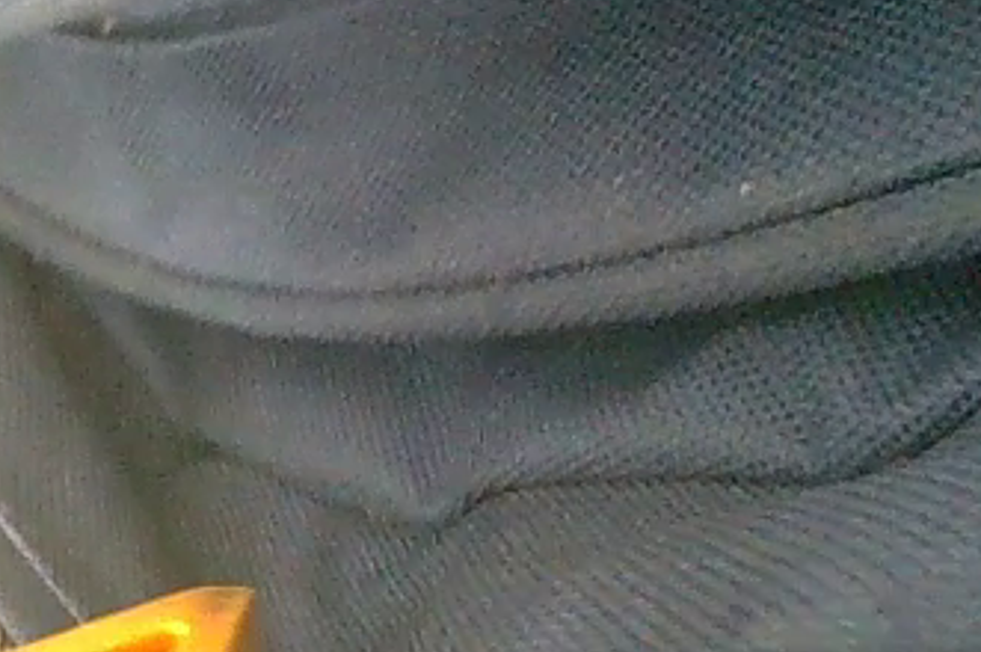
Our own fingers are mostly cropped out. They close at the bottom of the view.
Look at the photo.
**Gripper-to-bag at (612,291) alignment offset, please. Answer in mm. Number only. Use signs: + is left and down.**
(-14, -33)

